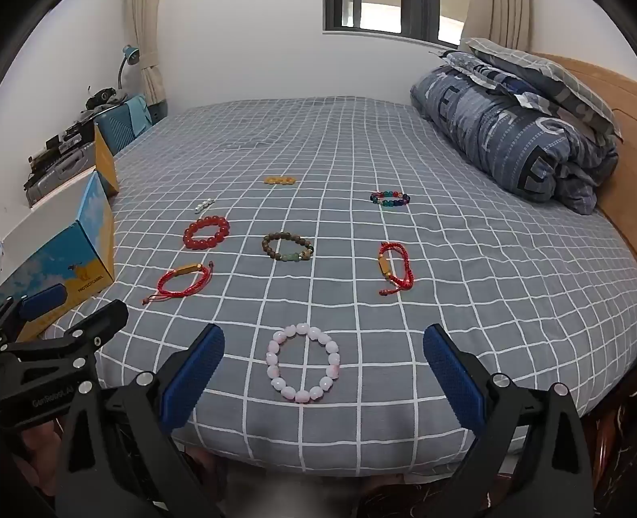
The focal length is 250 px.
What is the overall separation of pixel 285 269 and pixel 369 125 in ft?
2.66

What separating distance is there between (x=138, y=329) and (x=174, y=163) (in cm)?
61.1

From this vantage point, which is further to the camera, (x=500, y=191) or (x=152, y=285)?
(x=500, y=191)

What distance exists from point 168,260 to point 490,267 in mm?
458

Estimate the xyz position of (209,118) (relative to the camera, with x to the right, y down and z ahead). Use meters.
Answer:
(-0.532, -0.678, 0.981)

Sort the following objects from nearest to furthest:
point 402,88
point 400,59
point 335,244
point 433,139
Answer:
point 335,244 → point 433,139 → point 400,59 → point 402,88

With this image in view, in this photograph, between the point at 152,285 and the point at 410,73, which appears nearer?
the point at 152,285

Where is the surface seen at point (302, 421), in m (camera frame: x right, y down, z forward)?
(-0.014, 0.134, 0.174)

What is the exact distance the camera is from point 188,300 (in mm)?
259

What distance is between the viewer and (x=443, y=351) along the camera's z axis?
8.6cm

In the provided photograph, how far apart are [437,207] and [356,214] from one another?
156mm

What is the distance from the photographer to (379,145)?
0.71 m

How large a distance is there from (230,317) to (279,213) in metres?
0.20

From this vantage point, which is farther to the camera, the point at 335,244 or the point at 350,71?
the point at 350,71

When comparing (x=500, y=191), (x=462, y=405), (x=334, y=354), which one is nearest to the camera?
(x=462, y=405)

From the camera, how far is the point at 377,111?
0.95 m

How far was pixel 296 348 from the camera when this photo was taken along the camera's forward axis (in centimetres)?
22.1

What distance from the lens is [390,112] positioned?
958 millimetres

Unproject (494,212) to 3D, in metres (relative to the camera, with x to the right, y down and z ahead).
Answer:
(0.341, -0.092, 0.387)

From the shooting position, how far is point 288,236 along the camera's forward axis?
0.34 m

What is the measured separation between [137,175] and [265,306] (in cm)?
69.9

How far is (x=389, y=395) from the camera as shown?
0.18 m

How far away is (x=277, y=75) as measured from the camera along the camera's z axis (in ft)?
3.33
